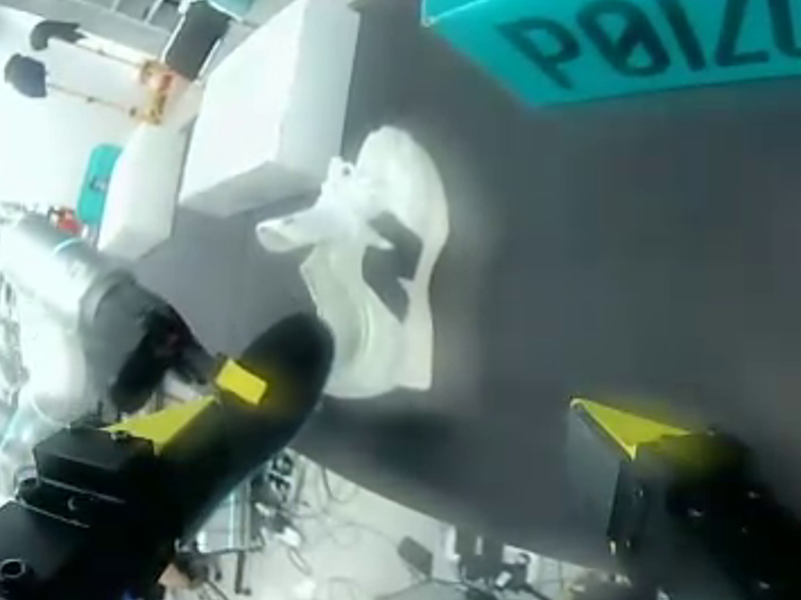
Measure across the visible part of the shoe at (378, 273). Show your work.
Physical span ≈ 24.9 cm
Edges: (331, 166), (429, 387)
Apparent span = √((429 - 331)² + (387 - 166)²) = 242 px
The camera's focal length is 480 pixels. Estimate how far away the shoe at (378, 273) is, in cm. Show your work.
Distance from the camera = focal length · physical span / apparent span = 480 · 24.9 / 242 = 49.4 cm
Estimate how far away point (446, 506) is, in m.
0.410
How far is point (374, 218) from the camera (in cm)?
46.3
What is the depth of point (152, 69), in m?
4.136
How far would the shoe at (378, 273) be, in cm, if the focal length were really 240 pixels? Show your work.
Distance from the camera = focal length · physical span / apparent span = 240 · 24.9 / 242 = 24.7 cm
